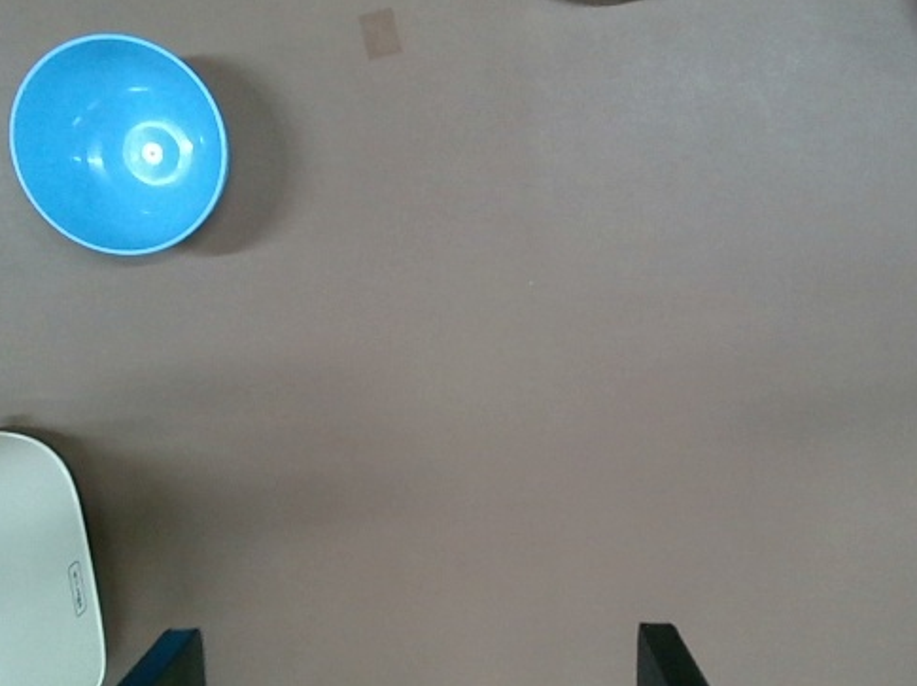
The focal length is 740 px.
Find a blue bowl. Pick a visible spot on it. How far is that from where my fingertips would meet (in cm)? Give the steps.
Where the fingertips would meet: at (425, 640), depth ≈ 16.4 cm
Blue bowl: at (118, 129), depth ≈ 49.6 cm
Forward = object depth - fingertip depth = 49.6 - 16.4 = 33.2 cm
Right of the fingertips ≈ -23.0 cm
Down from the fingertips ≈ -22.2 cm
Straight-line distance = √(forward² + right² + down²) = √(33.2² + (-23.0)² + (-22.2)²) = 46.1 cm
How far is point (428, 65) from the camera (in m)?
0.505
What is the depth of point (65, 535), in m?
0.520
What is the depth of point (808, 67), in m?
0.513
